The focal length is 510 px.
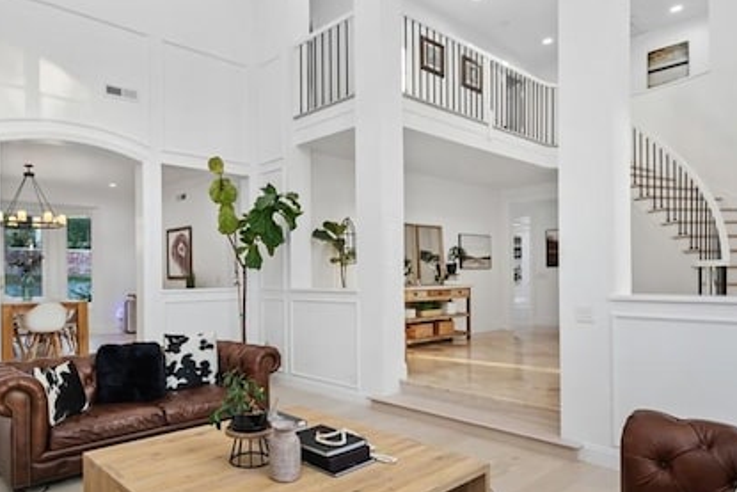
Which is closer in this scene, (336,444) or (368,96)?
(336,444)

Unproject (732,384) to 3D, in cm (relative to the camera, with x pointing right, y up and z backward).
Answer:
(203, -80, -313)

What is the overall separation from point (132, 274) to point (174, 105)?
5.26 metres

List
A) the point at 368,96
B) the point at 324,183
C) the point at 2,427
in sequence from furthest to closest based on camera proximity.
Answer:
the point at 324,183 > the point at 368,96 > the point at 2,427

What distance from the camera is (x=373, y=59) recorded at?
16.6 feet

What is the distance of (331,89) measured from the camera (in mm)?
5912

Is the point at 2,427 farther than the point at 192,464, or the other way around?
the point at 2,427

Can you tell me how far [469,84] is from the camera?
7739 mm

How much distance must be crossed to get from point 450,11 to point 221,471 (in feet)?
27.1

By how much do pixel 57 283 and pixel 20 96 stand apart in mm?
5360

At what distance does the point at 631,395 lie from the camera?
11.2 ft

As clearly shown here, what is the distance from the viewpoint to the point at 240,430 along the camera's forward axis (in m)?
2.19

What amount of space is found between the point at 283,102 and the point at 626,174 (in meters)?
3.80

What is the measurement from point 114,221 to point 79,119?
505 cm

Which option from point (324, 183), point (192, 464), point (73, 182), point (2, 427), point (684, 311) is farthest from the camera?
point (73, 182)

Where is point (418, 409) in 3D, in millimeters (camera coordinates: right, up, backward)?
(413, -1421, -4432)

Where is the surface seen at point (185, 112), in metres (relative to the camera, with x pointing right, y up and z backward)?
(-2.11, 1.52, -5.80)

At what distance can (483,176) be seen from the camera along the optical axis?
8877 mm

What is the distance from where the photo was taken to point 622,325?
137 inches

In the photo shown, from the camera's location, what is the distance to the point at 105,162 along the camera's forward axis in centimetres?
683

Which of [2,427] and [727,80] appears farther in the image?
[727,80]

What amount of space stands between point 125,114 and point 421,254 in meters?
4.84

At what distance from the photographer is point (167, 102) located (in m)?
5.65
